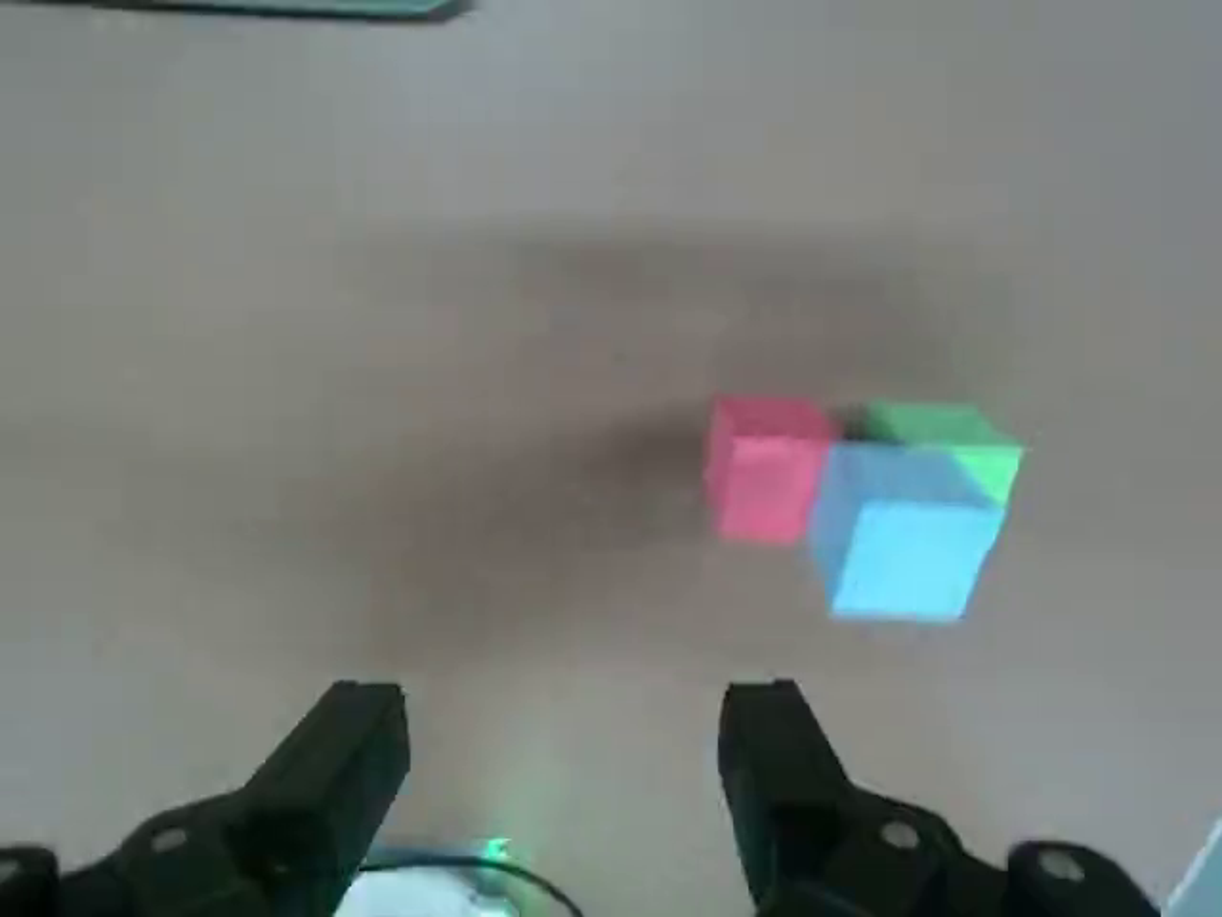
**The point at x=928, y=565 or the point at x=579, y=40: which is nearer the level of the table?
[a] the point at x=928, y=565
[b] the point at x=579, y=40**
b

